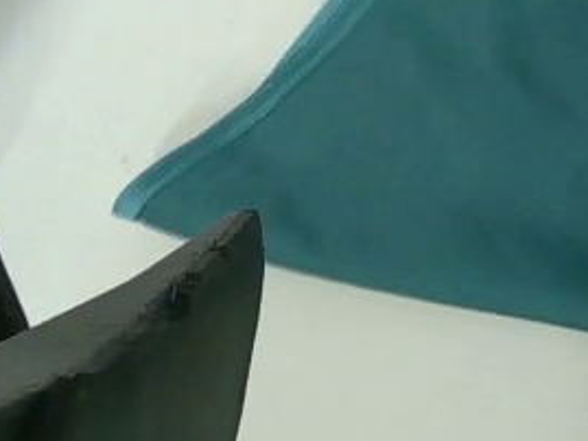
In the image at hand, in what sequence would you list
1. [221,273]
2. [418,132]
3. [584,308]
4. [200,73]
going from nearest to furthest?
[221,273] → [584,308] → [418,132] → [200,73]

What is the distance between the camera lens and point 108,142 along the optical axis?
1.216 ft

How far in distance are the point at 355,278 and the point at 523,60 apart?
0.293 feet

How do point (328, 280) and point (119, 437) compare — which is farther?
point (328, 280)

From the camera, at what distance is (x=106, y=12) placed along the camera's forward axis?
1.222ft

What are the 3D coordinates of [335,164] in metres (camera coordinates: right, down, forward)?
(0.014, -0.018, 0.281)

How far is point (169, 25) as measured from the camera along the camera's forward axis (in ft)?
1.129

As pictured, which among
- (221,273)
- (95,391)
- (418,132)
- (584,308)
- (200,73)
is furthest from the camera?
(200,73)

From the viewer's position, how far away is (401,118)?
26.4 centimetres

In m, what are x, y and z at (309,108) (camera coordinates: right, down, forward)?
(0.005, -0.038, 0.288)

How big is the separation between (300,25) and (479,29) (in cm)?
7.3

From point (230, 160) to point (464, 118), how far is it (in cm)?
9.4

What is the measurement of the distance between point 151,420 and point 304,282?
0.196m

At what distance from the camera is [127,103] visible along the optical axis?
1.186 ft

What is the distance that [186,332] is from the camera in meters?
0.113

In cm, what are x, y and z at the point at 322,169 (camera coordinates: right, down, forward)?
(1.0, -1.7, 28.4)

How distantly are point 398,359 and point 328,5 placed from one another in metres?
0.118

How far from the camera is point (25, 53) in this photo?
0.415 meters

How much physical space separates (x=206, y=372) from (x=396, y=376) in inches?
6.15

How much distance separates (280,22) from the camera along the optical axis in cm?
30.2

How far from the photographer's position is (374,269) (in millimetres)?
272

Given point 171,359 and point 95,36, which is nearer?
point 171,359

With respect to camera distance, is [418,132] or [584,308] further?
[418,132]
